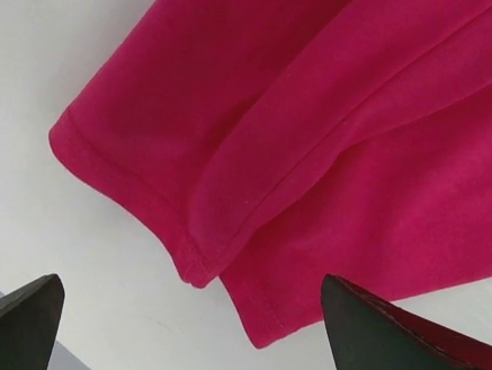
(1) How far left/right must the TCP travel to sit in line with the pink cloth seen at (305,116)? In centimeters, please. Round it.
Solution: Seen from the wrist camera, the pink cloth is offset from the fingertips by 4 cm to the right.
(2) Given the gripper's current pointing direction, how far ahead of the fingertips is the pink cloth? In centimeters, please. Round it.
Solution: To be level with the pink cloth, the gripper must still advance 4 cm.
